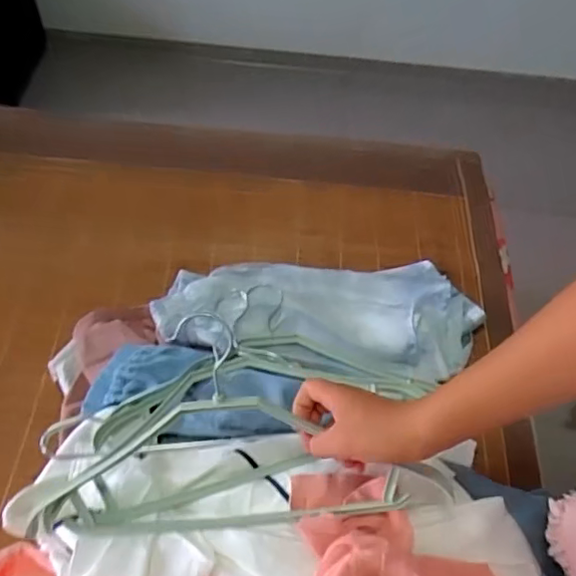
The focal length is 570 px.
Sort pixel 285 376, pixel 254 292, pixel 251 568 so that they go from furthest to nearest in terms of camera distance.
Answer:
pixel 254 292 → pixel 285 376 → pixel 251 568

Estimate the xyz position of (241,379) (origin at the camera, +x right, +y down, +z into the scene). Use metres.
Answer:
(-0.051, 0.101, 0.627)

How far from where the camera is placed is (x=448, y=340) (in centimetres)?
76.6

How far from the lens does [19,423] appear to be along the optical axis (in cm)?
68.6

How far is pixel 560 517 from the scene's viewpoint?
55.1 cm

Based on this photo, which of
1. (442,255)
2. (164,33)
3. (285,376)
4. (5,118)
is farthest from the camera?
(164,33)

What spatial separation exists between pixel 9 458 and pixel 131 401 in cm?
17.7

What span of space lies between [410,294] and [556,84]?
4.911 feet

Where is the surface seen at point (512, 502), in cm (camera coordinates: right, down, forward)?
(25.3, 24.2, 63.1)

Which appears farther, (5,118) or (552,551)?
(5,118)

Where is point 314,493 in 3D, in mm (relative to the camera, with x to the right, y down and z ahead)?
(26, 200, 545)

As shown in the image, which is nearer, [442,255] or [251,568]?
[251,568]

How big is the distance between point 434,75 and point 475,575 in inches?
65.53

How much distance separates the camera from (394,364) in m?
0.74

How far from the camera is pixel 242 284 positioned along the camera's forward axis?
730 mm

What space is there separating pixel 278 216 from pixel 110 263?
0.26 m

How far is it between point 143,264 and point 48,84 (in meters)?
1.18

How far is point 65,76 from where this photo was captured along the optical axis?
5.697 ft

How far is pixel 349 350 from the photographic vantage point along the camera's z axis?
700 millimetres

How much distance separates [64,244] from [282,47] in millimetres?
1218

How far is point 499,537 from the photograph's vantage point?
22.23 inches

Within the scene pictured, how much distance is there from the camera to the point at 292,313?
71.4 centimetres

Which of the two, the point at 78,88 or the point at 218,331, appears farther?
the point at 78,88
